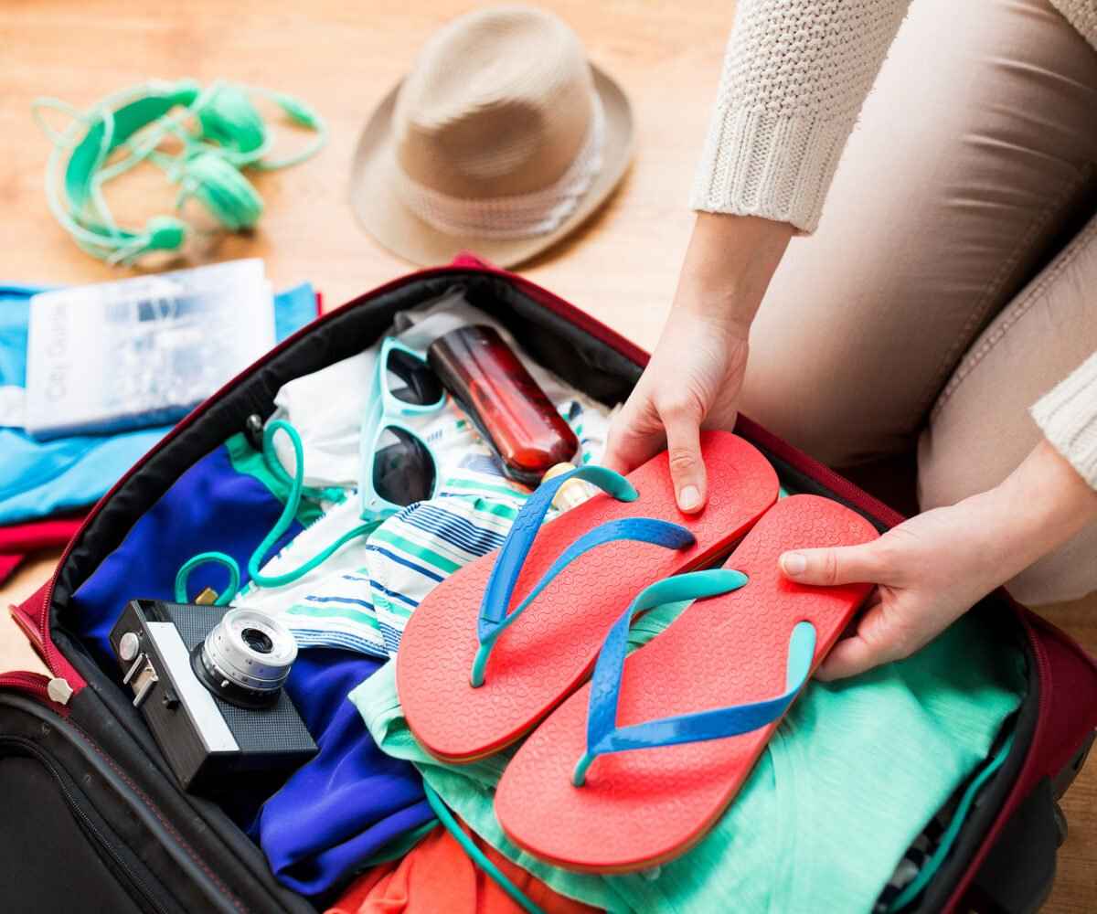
> Is the pair of flip flops more than 42 centimetres wide, edge to edge? Return a boolean.
False
> How wide is the red flip flop near (682, 702) where the fingers would close on it?
9.2 centimetres.
> How far away does the pair of flip flops sit from the point where this was shot?
77.5 centimetres.
> For the vintage camera and the sunglasses near (396, 440), which is farther from the camera?
The sunglasses.
> Estimate the camera's range to the red flip flop near (682, 702).
77.1 centimetres.
